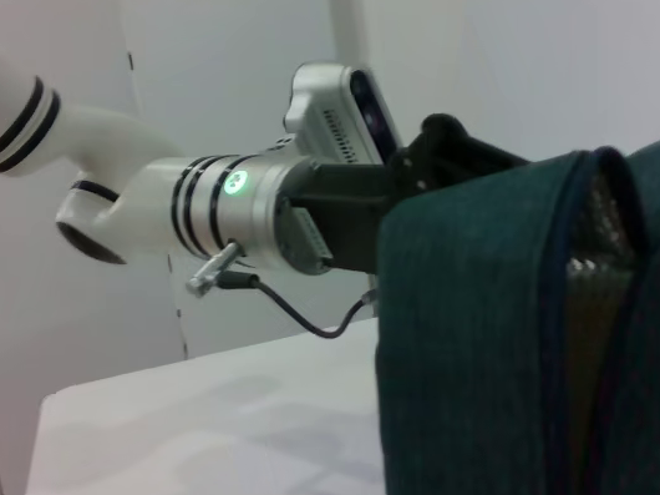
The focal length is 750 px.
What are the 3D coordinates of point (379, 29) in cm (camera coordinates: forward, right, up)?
(121.6, 7.9, 35.2)

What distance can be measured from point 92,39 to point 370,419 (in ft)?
3.504

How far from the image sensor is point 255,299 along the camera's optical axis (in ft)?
5.066

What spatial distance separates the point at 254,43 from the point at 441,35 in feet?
1.503

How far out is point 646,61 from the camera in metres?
0.669

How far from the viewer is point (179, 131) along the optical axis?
1.387 m

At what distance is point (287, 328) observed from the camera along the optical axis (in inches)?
61.59

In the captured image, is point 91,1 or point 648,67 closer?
point 648,67

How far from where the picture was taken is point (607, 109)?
725 millimetres

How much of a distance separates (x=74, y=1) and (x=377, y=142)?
3.729 ft

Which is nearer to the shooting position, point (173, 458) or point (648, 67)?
point (173, 458)

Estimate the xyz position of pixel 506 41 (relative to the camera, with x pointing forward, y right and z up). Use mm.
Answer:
(861, 200, 234)

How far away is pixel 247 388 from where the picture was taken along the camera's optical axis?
626 millimetres

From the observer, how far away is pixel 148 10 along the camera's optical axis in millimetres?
1344

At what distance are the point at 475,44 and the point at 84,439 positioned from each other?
0.645 meters

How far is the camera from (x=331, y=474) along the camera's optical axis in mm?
471

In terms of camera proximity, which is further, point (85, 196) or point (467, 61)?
point (467, 61)
